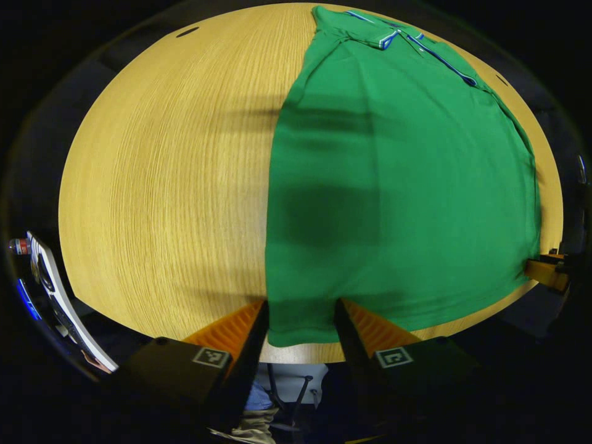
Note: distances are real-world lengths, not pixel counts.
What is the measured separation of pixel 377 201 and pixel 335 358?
0.502ft

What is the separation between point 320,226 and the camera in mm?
126

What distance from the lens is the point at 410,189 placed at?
0.12m

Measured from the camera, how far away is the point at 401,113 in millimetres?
121

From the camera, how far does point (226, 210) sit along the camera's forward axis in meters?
0.13

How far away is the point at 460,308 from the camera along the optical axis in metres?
0.12

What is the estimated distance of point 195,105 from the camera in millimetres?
129

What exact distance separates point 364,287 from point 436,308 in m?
0.08

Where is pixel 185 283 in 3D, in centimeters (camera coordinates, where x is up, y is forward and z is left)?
(-5.3, 13.0, 8.7)

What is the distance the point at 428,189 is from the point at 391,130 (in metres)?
0.06

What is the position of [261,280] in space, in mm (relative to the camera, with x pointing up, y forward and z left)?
(-45, 129, 24)

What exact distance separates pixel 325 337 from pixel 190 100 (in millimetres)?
258

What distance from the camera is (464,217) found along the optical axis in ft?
0.40

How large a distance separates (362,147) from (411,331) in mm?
176

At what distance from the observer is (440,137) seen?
12.1 cm

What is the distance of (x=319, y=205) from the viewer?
12.6 centimetres

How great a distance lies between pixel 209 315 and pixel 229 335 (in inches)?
2.28

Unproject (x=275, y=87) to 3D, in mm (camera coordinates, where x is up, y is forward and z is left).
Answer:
(127, 128, 19)
